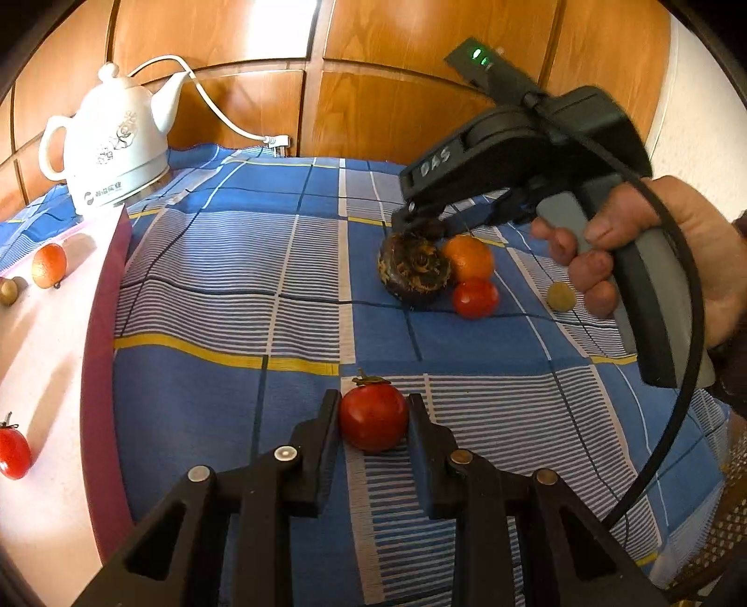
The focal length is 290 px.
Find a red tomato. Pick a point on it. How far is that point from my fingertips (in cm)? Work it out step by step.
Where the fingertips would meet: at (370, 400), depth ≈ 13.1 cm
Red tomato: at (475, 296), depth ≈ 17.3 cm
Forward = object depth - fingertip depth = 17.3 - 13.1 = 4.2 cm
Right of the fingertips ≈ 6.7 cm
Down from the fingertips ≈ -5.3 cm
Total distance = √(forward² + right² + down²) = √(4.2² + 6.7² + (-5.3)²) = 9.5 cm
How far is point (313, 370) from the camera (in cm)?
13.3
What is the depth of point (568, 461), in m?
0.115
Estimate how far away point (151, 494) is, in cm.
7.3
